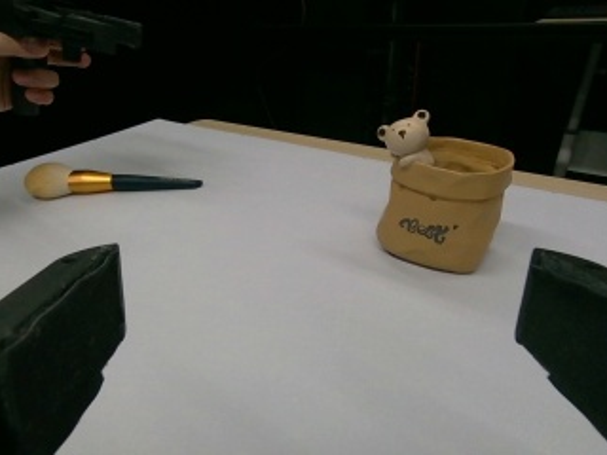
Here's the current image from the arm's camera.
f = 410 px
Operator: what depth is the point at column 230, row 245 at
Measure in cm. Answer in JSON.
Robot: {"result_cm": 34.0}
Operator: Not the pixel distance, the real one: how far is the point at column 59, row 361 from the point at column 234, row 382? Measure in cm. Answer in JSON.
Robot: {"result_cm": 16.6}
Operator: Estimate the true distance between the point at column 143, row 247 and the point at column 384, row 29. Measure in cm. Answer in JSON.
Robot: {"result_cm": 100.8}
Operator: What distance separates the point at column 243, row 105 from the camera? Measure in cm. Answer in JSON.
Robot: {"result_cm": 149.1}
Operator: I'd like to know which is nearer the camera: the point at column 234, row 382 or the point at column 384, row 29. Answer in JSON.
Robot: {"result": "point at column 234, row 382"}
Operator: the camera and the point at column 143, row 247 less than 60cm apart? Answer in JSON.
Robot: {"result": true}
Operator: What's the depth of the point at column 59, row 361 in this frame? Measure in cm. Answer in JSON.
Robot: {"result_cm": 6.4}
